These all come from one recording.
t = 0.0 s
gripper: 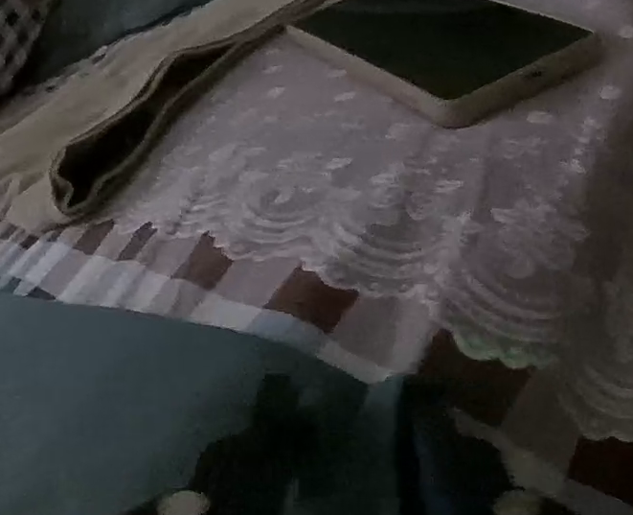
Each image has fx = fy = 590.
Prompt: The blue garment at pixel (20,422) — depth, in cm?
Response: Approximately 16.5 cm.

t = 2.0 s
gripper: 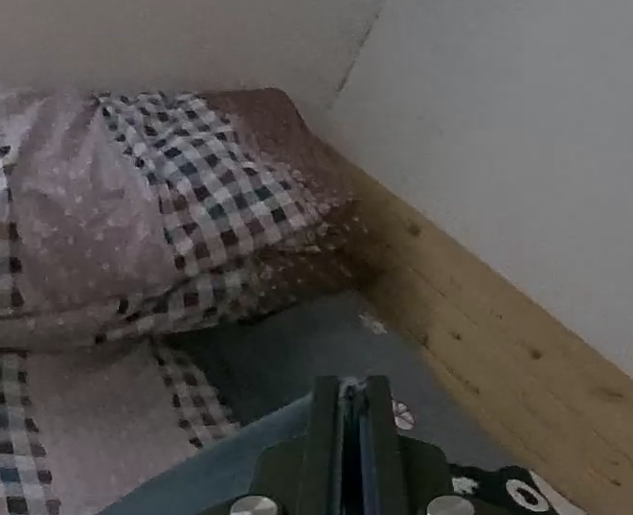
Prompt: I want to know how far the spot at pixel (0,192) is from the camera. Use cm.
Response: Approximately 70.1 cm.

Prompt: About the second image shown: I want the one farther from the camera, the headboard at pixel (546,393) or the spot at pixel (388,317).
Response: The spot at pixel (388,317).

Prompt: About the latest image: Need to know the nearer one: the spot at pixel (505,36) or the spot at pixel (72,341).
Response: The spot at pixel (72,341).

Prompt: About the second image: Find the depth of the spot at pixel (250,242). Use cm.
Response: Approximately 91.7 cm.

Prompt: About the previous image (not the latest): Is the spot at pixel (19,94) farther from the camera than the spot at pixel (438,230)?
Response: Yes.

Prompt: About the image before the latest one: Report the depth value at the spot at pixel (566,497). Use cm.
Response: Approximately 11.7 cm.

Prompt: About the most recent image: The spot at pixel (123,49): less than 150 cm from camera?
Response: Yes.

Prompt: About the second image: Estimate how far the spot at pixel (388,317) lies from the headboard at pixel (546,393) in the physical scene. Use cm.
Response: Approximately 36.2 cm.

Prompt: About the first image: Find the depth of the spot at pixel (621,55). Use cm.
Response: Approximately 19.6 cm.

